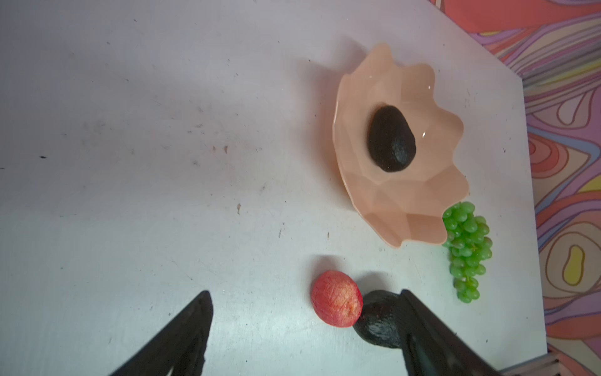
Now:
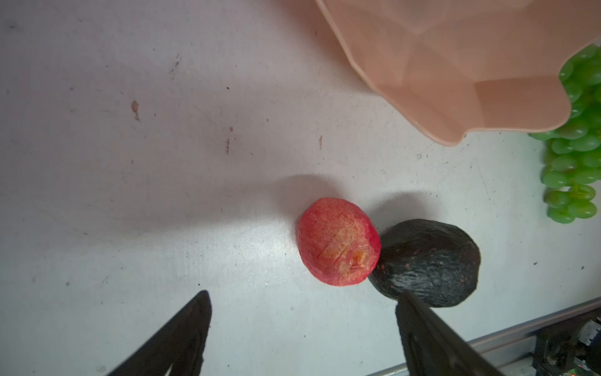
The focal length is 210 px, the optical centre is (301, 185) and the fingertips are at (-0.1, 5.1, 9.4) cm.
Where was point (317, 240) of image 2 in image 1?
[330, 294]
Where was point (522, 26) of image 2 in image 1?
[425, 189]
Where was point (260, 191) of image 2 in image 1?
[293, 262]
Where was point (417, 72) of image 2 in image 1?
[378, 204]
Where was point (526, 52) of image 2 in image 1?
[427, 202]
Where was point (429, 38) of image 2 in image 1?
[383, 187]
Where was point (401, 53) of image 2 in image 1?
[370, 193]
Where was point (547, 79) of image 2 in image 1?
[437, 218]
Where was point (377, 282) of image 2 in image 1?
[360, 327]
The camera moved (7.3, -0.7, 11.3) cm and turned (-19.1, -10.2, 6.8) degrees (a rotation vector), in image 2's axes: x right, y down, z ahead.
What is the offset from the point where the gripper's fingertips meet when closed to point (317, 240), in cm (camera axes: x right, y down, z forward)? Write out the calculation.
Same point in image 1: (330, 294)
Lens distortion: small
With the camera's turn undone = (330, 294) rotated by (19.1, 10.2, -6.8) degrees = (373, 213)
Parallax in x = 373 − 317 = 56 px
Pixels from centre = 373 − 301 = 72 px
Depth = (focal length × move right − pixels from centre × move ahead) ÷ parallax = (210 × 7.3 − 72 × 11.3) ÷ 56 = (1533 − 813.6) ÷ 56 = 719.4 ÷ 56 = 12.8 cm
Right of the camera ≈ 1.0 cm
Down from the camera ≈ 3.1 cm
From the fingertips = (right, down, depth) − fingertips = (1.0, 3.1, 12.8) − (-0.1, 5.1, 9.4) = (1.1, -2.0, 3.4) cm
Between the fingers? no
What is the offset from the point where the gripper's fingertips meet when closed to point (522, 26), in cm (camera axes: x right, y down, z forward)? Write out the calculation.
Same point in image 1: (425, 189)
Lens distortion: small, but non-square pixels can throw off triangulation
Estimated depth ≈ 16.9 cm
Right of the camera ≈ 17.8 cm
Down from the camera ≈ -11.9 cm
From the fingertips = (right, down, depth) − fingertips = (17.8, -11.9, 16.9) − (-0.1, 5.1, 9.4) = (17.9, -17.0, 7.5) cm
Between the fingers? no
